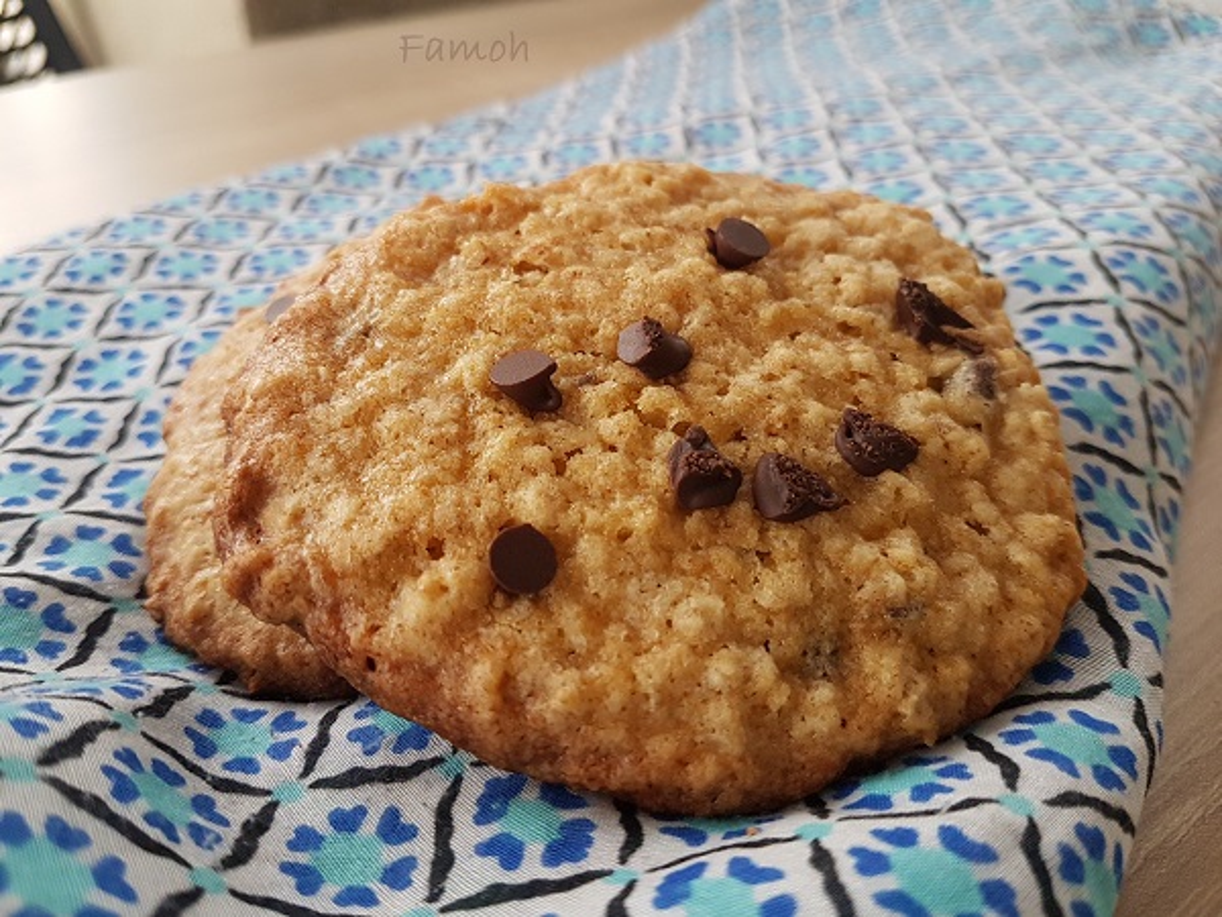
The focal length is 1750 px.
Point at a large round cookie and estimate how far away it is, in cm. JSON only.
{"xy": [589, 475], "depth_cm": 18.7}
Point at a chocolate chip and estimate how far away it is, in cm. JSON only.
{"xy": [791, 490], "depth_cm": 18.5}
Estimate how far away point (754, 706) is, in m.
0.18
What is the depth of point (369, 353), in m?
0.20
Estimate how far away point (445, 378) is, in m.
0.20
